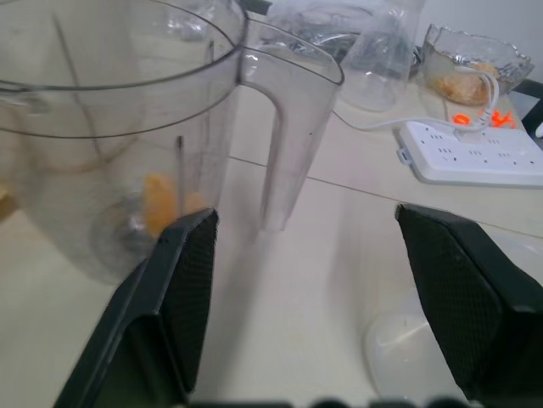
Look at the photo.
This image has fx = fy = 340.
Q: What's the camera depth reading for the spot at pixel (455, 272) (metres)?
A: 0.069 m.
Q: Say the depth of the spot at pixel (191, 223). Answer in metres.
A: 0.079 m.
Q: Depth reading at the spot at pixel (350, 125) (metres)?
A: 0.429 m.
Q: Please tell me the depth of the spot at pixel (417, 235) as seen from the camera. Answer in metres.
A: 0.088 m.
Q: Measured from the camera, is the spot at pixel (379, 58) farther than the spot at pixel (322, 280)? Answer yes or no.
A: Yes.
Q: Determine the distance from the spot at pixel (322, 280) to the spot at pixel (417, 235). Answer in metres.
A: 0.194 m.
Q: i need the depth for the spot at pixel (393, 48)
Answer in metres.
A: 0.447 m.
